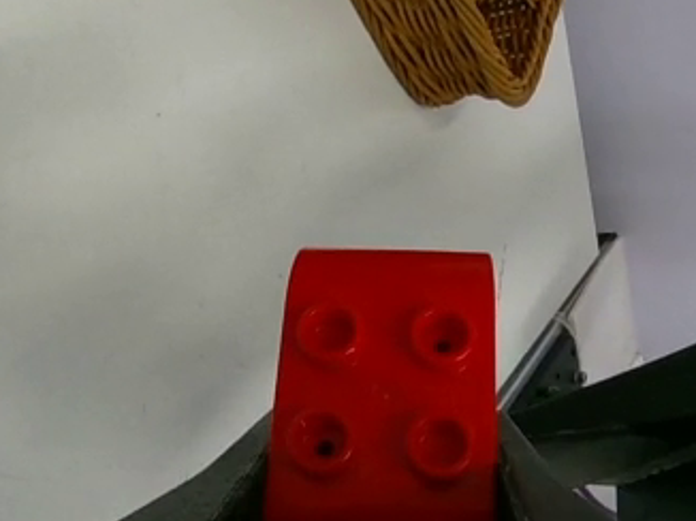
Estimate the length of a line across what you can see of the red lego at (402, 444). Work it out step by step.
Actual size ~ 3.0 cm
Edges: (272, 440), (496, 448)
Apparent size = sqrt((496 - 272)**2 + (448 - 440)**2) = 224 px
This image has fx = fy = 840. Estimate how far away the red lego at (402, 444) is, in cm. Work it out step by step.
Distance = focal length * actual size / apparent size = 840 * 3.0 / 224 = 11.2 cm
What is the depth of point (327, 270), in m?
0.124
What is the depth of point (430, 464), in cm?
11.1
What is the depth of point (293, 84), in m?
0.371
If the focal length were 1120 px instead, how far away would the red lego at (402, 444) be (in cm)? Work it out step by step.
Distance = focal length * actual size / apparent size = 1120 * 3.0 / 224 = 15.0 cm
